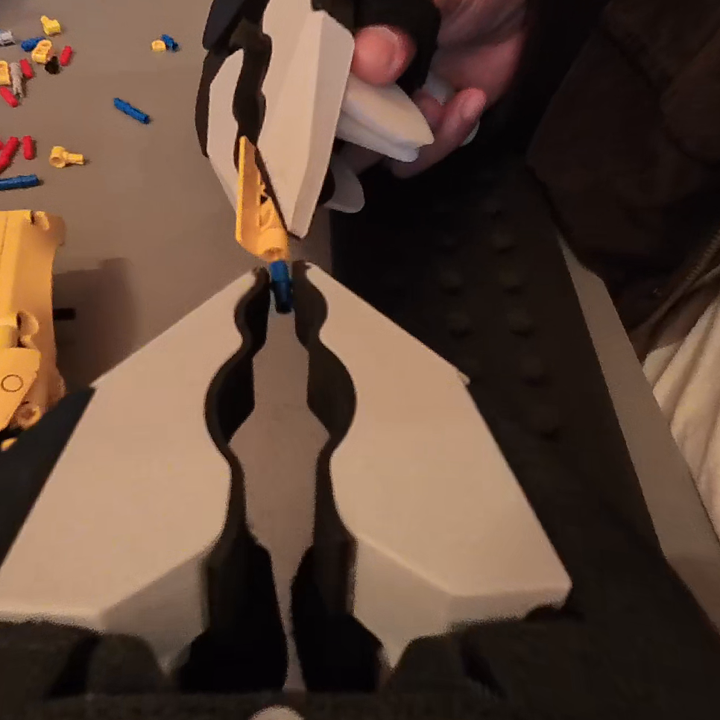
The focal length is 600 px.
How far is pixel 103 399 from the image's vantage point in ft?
0.292

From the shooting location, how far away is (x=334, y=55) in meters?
0.163

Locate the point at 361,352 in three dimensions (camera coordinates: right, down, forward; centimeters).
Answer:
(-0.1, -0.2, 10.4)

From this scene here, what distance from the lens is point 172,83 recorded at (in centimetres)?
33.3

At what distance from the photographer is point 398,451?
0.085 m

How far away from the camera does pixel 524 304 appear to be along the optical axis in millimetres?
249

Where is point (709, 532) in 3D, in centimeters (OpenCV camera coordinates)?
(12.3, 6.1, 23.7)

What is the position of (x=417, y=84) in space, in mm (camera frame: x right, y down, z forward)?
(17, -92, 197)

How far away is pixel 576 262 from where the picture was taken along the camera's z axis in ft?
0.993

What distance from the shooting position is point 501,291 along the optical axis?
252 mm

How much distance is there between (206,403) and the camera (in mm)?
90

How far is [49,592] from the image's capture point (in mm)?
63
